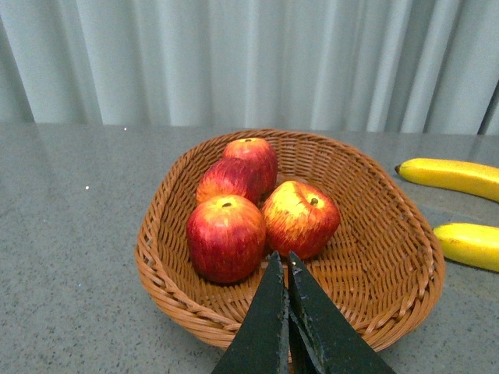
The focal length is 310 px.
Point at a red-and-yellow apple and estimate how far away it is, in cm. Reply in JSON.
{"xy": [226, 226], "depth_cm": 23.8}
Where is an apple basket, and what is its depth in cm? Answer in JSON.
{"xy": [380, 268], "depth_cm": 26.6}
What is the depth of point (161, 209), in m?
0.268
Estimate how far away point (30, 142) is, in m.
0.571
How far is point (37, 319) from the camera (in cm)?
24.2
